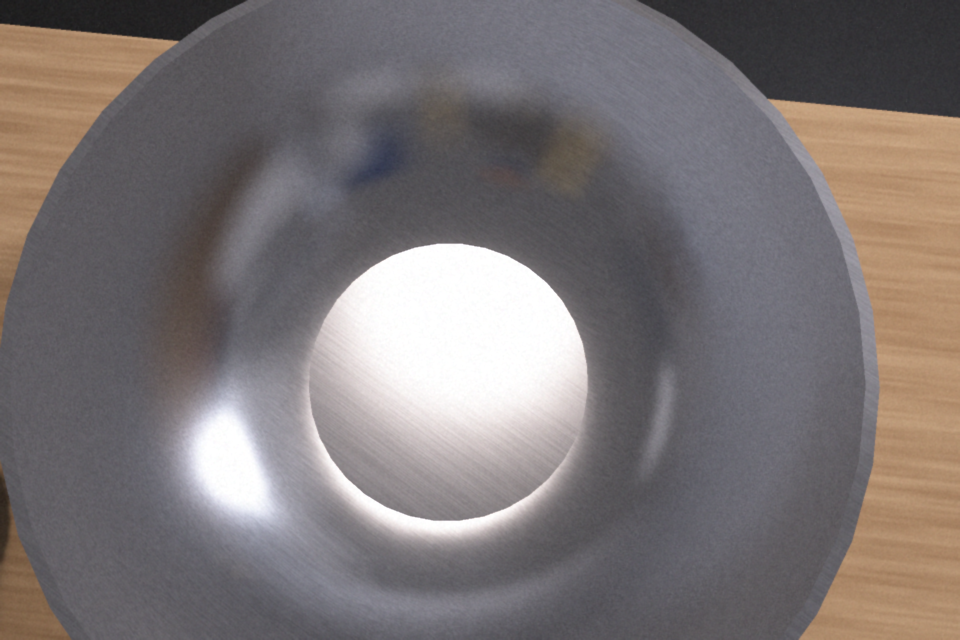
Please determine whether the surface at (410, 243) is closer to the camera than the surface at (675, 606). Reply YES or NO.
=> NO
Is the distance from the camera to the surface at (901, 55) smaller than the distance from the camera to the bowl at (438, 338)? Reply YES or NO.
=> NO
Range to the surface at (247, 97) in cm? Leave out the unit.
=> 20.6
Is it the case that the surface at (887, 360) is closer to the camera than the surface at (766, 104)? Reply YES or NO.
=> NO
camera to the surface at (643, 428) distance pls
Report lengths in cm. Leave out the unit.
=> 22.1
